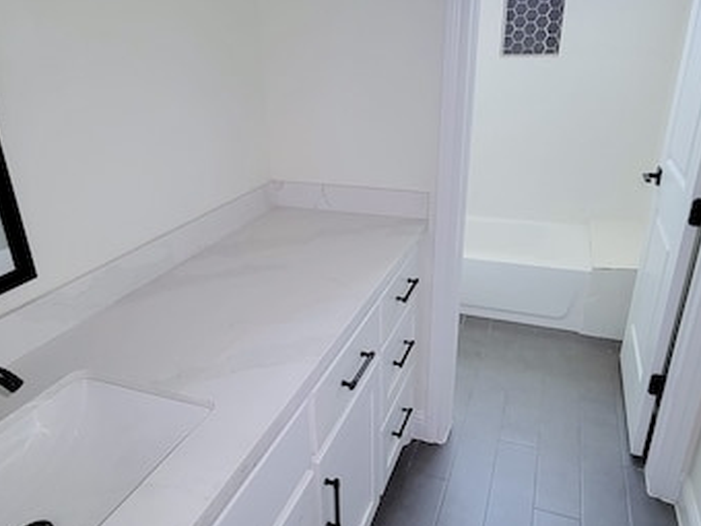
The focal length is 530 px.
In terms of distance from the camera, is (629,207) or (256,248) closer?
(256,248)

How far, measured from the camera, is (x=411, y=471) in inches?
75.6

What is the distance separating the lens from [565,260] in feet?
9.40

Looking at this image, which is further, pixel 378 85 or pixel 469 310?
pixel 469 310

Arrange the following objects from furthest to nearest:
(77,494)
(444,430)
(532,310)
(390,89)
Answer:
(532,310) → (444,430) → (390,89) → (77,494)

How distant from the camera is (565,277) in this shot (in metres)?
2.67

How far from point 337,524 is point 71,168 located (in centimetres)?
100

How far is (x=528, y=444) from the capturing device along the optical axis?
2.03m

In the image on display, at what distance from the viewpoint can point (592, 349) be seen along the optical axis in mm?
2614

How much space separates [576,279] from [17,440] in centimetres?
246

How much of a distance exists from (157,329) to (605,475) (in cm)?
163

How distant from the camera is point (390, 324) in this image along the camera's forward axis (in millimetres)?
1538

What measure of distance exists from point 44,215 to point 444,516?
1468mm

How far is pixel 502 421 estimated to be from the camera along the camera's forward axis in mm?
2150

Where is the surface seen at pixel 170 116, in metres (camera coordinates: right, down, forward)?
(-0.47, -0.38, 1.37)

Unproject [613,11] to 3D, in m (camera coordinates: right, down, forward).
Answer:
(1.41, -1.35, 2.81)

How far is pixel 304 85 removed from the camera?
171 centimetres

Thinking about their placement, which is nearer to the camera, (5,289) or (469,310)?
(5,289)

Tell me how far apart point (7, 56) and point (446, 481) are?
1752 millimetres

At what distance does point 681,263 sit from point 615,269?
1.02m

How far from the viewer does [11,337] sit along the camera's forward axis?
1012mm

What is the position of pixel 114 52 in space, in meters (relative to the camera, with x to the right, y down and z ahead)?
(-0.53, -0.47, 1.18)

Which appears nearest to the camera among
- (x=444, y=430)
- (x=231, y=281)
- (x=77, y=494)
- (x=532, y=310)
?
(x=77, y=494)
